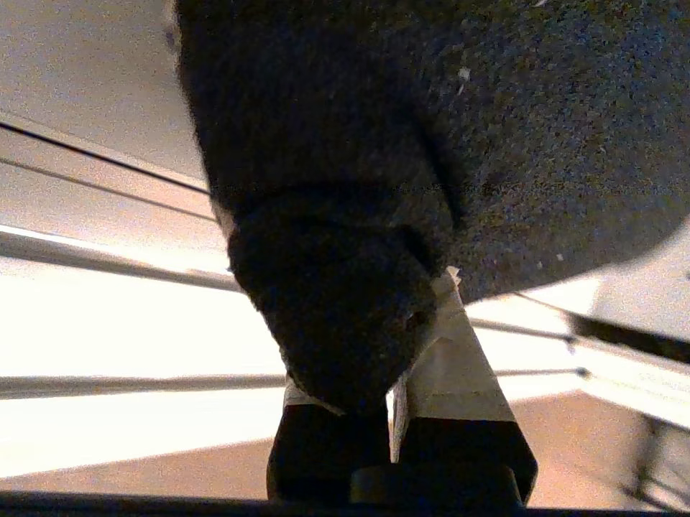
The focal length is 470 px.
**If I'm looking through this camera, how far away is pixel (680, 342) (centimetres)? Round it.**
54 cm

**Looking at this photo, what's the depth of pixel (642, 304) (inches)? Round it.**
22 in

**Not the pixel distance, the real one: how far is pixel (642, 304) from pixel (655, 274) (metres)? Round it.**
0.04 m

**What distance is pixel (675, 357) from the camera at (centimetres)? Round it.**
54 cm

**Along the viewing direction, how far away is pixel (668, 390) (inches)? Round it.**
20 in

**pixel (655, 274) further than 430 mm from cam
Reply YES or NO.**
YES

